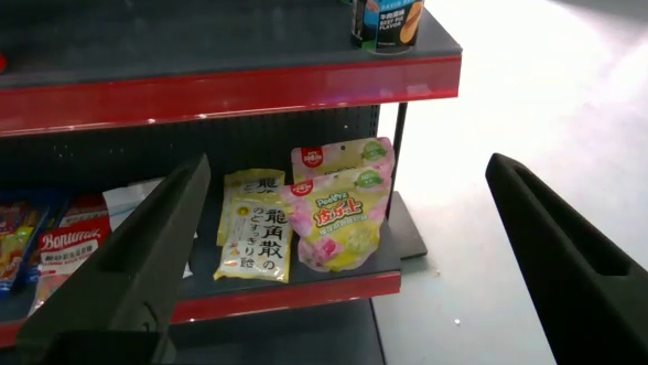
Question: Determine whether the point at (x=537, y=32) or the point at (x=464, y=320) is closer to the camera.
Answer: point at (x=464, y=320)

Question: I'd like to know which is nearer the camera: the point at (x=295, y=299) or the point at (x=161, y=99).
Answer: point at (x=161, y=99)

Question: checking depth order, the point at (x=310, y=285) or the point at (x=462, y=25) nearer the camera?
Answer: point at (x=310, y=285)

